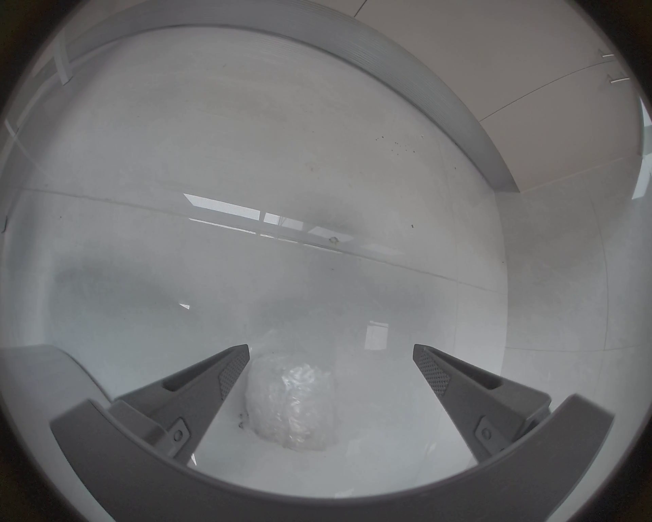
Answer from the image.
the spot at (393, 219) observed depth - 22 centimeters
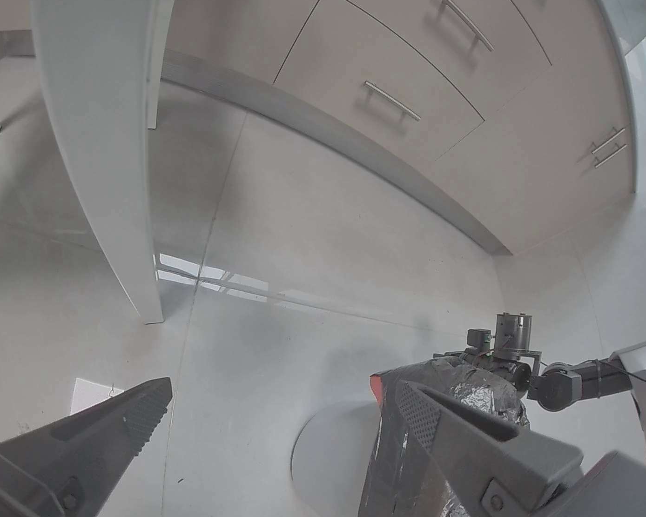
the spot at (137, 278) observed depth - 14 centimeters
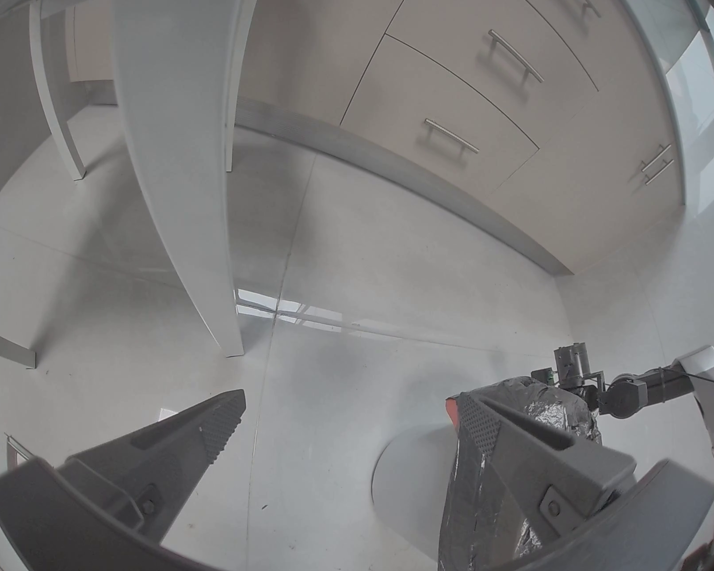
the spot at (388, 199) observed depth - 59 centimeters
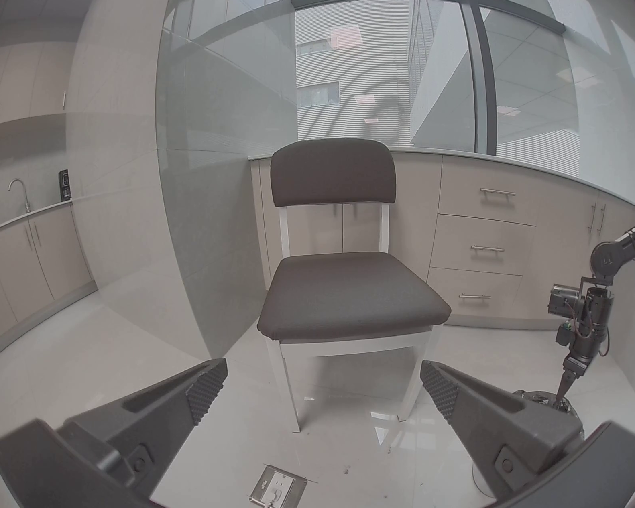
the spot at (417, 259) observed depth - 81 centimeters
